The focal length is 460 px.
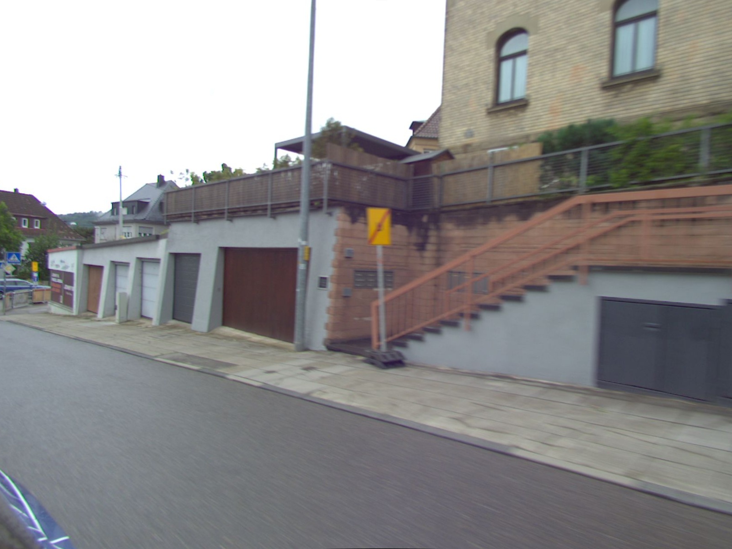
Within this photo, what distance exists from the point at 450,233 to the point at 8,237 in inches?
2157

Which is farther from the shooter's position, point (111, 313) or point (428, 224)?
point (111, 313)

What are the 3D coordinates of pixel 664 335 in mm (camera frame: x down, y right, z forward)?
(691, 3472, 5184)

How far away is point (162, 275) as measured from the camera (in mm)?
15938

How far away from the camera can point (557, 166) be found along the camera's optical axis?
30.4 ft

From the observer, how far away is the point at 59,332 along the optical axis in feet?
51.7

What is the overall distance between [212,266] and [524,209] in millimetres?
8770

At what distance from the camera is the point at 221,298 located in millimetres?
13358

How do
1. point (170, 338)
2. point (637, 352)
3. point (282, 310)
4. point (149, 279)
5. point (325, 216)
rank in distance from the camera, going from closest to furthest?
point (637, 352), point (325, 216), point (282, 310), point (170, 338), point (149, 279)

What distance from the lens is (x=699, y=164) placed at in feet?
24.5

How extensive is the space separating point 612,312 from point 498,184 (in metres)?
4.94

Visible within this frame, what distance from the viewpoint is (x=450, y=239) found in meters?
10.5

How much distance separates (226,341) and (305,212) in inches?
162

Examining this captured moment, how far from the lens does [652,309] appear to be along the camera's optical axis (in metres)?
5.27

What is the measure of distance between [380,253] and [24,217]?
6859cm

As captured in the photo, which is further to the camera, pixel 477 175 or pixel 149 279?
pixel 149 279

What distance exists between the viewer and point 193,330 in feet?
45.2

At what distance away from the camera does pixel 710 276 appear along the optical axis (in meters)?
4.89

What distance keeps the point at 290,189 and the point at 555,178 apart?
580cm

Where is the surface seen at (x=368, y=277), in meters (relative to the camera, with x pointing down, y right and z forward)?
(0.05, 0.06, 10.03)

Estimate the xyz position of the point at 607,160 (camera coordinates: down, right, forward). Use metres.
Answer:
(-2.08, 4.56, 8.43)

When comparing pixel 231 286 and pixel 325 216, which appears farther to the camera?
pixel 231 286

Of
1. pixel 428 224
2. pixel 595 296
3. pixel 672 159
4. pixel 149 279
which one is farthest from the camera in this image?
pixel 149 279
